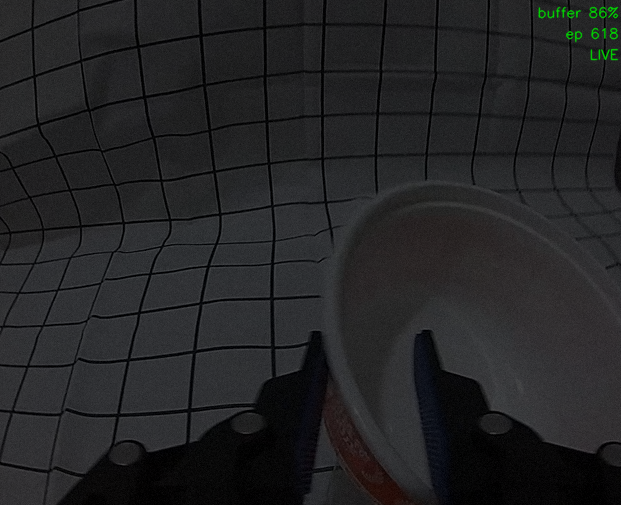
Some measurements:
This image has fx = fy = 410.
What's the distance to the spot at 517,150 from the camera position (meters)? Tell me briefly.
0.347 m or so.

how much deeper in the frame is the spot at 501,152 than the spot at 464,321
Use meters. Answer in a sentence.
It's 0.185 m farther away.

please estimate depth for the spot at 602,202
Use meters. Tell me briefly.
About 0.339 m.

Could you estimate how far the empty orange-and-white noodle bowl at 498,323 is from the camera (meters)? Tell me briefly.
0.163 m or so.

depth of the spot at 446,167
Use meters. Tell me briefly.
Roughly 0.356 m.

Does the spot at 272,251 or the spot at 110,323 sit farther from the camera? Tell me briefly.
the spot at 272,251

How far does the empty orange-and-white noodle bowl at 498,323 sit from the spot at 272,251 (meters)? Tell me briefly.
Somewhere around 0.184 m.

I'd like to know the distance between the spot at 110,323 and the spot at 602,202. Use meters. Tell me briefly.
About 0.453 m.

